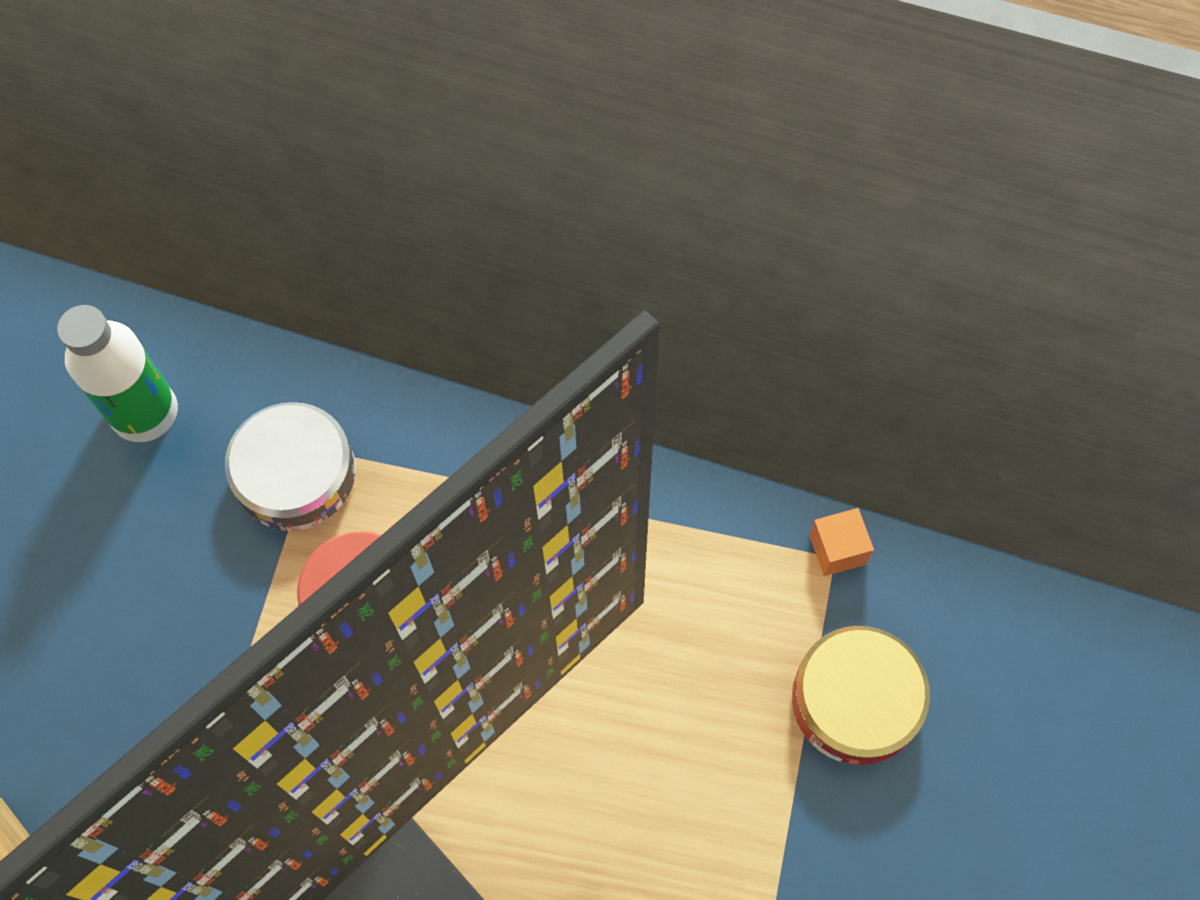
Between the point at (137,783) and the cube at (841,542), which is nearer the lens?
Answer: the point at (137,783)
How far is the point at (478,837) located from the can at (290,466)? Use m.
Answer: 0.277 metres
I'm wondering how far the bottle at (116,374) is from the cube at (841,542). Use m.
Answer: 0.488 metres
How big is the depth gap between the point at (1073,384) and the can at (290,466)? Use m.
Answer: 0.267 metres
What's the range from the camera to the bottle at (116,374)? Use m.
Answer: 0.953 metres
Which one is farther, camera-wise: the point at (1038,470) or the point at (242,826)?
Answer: the point at (1038,470)
